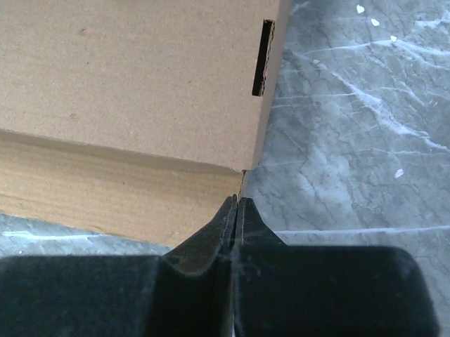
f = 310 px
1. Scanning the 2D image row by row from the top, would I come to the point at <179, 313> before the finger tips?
No.
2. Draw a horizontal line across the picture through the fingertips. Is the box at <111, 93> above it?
Yes.
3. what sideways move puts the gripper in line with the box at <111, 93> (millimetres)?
It's 52 mm left.
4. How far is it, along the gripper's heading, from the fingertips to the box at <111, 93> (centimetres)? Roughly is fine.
2 cm ahead.
